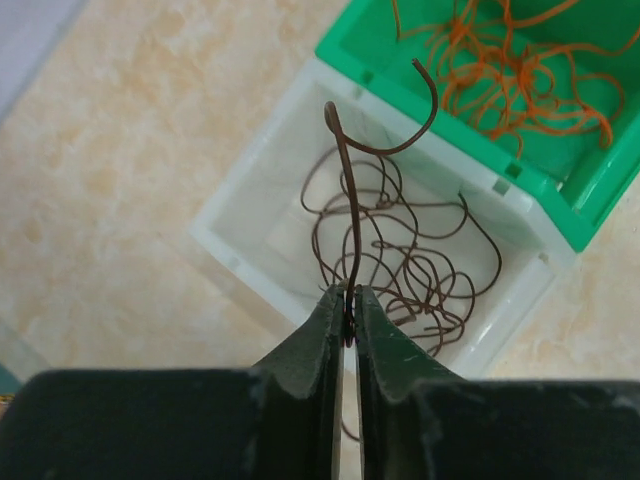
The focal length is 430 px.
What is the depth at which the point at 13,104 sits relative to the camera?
39.3 cm

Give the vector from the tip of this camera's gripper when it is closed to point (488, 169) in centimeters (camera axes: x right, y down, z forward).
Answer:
(7.1, -5.3, 5.5)

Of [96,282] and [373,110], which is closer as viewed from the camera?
[373,110]

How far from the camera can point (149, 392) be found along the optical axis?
0.112 ft

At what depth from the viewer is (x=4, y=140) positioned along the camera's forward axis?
15.38 inches

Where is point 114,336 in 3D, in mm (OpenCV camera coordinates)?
(-156, 74, 340)

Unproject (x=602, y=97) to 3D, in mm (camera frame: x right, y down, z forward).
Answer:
(179, -90, 259)

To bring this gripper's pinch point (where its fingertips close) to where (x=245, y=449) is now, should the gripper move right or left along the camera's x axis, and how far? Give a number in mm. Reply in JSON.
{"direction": "left", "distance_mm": 16}

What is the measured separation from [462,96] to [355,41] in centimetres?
8.9

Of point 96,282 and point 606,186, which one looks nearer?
point 606,186

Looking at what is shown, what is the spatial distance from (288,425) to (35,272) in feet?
1.30

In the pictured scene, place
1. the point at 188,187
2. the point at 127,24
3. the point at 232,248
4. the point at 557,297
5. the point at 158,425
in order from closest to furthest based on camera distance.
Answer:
the point at 158,425 → the point at 232,248 → the point at 557,297 → the point at 188,187 → the point at 127,24

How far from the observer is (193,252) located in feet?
1.08

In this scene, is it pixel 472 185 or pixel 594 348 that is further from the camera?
pixel 594 348

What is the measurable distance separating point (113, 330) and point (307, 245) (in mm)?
167

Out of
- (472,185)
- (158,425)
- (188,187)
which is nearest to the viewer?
(158,425)

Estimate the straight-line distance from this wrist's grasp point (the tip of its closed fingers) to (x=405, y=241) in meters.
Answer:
0.14

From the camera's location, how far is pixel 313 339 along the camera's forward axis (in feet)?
0.31

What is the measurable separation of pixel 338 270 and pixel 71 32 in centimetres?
31.6

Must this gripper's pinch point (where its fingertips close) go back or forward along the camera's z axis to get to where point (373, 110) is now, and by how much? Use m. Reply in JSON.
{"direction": "forward", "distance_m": 0.074}

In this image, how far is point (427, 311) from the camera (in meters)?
0.27

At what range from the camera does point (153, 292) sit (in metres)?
0.34

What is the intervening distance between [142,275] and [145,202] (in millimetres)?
57

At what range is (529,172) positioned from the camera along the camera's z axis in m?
0.20

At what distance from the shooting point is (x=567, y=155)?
262 millimetres

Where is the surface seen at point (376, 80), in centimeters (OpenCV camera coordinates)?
(3.0, -8.3, 22.2)
